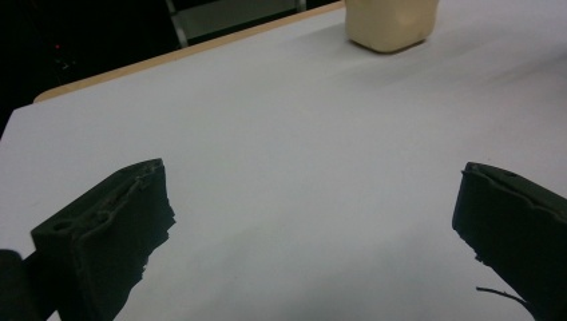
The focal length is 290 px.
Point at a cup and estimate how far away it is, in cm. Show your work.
Position in the image: (391, 23)
Endpoints: (345, 26), (433, 26)
Apparent size = 433 - 345 = 88 px
Real size ~ 9.8 cm
Distance = focal length * real size / apparent size = 290 * 9.8 / 88 = 32.3 cm
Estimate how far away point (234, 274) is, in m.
0.157
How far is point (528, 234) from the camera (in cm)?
6.7
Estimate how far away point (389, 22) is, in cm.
30.0
